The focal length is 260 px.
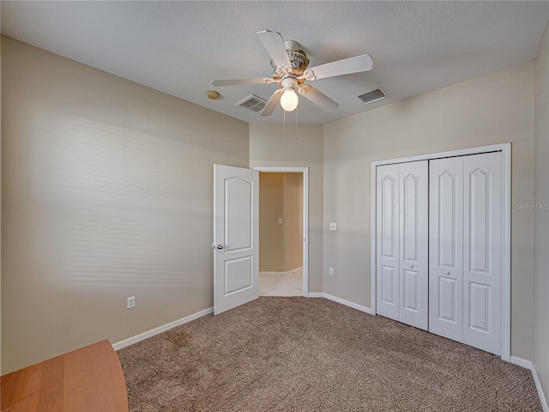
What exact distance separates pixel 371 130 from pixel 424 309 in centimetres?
224

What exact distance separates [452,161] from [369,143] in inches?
39.7

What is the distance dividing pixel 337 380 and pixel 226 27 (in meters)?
2.80

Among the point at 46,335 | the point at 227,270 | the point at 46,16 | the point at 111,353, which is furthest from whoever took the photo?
the point at 227,270

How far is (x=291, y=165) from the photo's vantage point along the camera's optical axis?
154 inches

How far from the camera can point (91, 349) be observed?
45.5 inches

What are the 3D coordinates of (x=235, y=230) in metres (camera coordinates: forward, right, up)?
(3.57, -0.54, -0.34)

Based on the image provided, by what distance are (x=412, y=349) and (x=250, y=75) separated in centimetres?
309

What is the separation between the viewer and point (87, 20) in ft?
5.79

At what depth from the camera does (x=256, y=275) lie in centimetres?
387

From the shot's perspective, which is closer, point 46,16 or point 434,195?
point 46,16

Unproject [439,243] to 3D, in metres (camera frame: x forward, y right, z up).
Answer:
(2.77, 1.78, -0.40)

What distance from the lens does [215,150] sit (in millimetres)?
3455

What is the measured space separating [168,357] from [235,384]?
2.50 feet

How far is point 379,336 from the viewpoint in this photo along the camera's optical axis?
2773 millimetres

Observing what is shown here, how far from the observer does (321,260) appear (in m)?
3.94

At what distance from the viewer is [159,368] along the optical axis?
222cm

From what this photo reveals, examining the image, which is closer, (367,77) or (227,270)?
(367,77)

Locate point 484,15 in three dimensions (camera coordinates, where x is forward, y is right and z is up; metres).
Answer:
(1.70, 1.38, 1.25)

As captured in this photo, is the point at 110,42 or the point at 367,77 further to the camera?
the point at 367,77

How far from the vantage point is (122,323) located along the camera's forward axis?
2574mm

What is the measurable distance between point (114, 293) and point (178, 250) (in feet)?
2.51

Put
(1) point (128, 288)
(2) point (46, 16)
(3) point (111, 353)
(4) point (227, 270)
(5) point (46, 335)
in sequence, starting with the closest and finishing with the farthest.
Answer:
(3) point (111, 353) < (2) point (46, 16) < (5) point (46, 335) < (1) point (128, 288) < (4) point (227, 270)
